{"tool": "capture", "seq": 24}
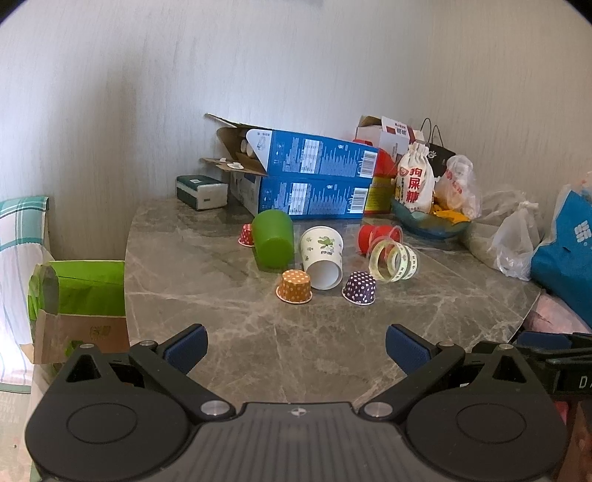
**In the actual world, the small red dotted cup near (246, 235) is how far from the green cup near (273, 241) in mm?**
Estimated: 99 mm.

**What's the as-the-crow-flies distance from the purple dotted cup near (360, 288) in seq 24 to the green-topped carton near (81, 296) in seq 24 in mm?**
About 427 mm.

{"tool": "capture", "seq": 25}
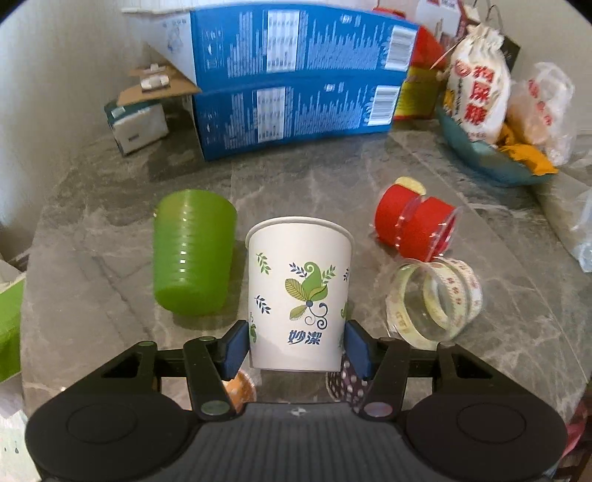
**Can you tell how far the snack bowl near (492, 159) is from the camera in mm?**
The snack bowl near (492, 159) sits about 304 mm away.

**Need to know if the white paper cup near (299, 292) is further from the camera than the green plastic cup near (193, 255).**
No.

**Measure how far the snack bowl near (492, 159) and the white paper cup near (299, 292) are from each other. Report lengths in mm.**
Around 370 mm.

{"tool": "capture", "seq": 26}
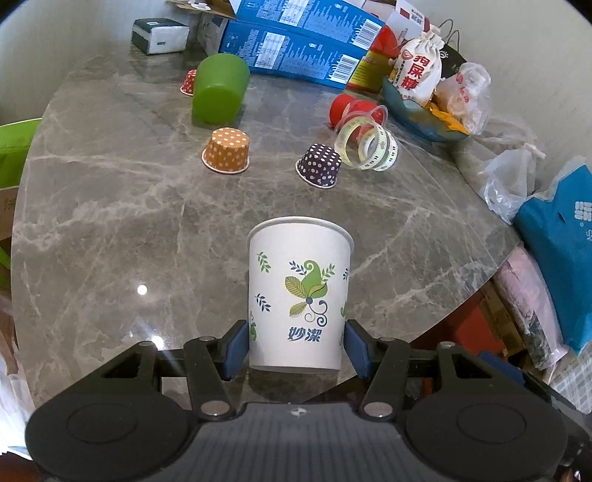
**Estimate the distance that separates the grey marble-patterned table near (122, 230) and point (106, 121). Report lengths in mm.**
They're about 173 mm apart.

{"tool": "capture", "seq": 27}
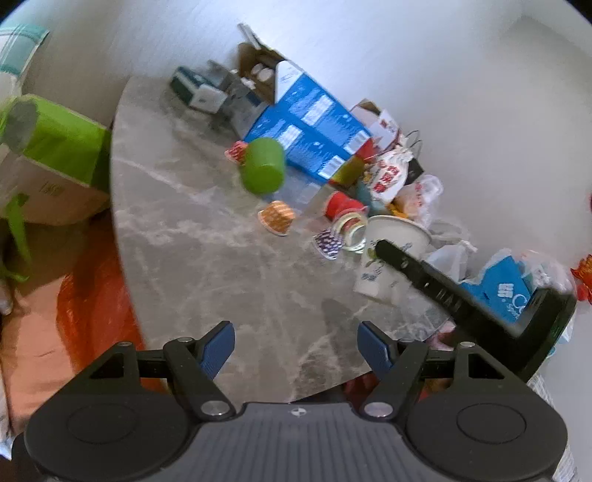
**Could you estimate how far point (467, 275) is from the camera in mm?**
Close to 843 mm.

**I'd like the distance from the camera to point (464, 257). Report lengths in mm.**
Close to 805 mm.

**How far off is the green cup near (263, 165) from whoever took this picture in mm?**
That's 387 mm.

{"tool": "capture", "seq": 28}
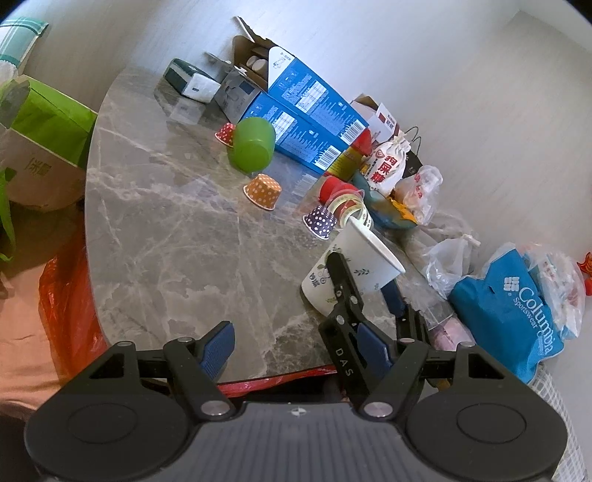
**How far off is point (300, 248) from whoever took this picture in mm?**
Roughly 331 mm.

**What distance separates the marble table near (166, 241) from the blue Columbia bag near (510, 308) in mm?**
About 797 mm, straight-line.

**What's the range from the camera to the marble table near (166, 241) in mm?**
I'd estimate 191 mm.

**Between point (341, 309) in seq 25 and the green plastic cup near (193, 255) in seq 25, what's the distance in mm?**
Somewhere around 111 mm.

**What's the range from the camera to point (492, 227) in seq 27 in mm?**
Its depth is about 907 mm.

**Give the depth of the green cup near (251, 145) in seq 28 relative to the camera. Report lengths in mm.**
Depth: 364 mm.

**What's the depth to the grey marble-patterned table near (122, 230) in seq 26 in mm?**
Around 178 mm.

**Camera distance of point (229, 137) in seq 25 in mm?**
The camera is 320 mm from point (229, 137) in seq 25.

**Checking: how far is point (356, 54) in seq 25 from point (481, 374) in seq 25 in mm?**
Somewhere around 371 mm.

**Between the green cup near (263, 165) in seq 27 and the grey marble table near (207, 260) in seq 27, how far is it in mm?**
About 202 mm apart.

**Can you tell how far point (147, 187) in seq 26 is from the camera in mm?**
Roughly 207 mm.

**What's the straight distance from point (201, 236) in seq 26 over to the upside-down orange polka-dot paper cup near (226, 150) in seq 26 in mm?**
~87 mm

